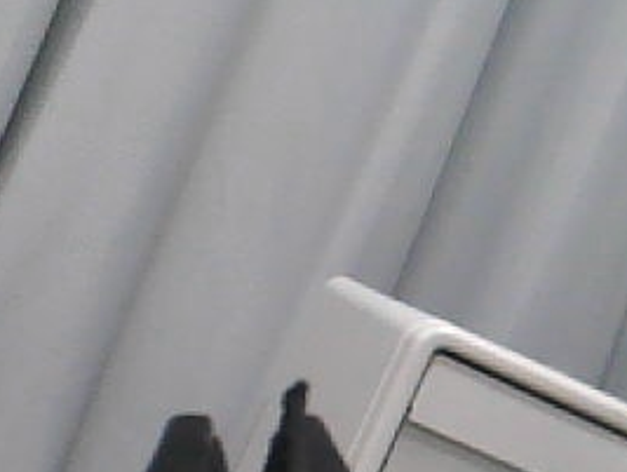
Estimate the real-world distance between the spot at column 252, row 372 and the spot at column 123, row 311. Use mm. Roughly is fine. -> 88mm
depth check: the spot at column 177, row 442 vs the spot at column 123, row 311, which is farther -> the spot at column 123, row 311
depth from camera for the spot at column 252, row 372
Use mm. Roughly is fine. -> 710mm
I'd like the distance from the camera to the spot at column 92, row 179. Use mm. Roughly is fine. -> 684mm
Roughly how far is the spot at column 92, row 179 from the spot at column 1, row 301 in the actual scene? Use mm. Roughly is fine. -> 90mm
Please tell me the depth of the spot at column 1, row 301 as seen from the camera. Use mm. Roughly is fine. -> 679mm
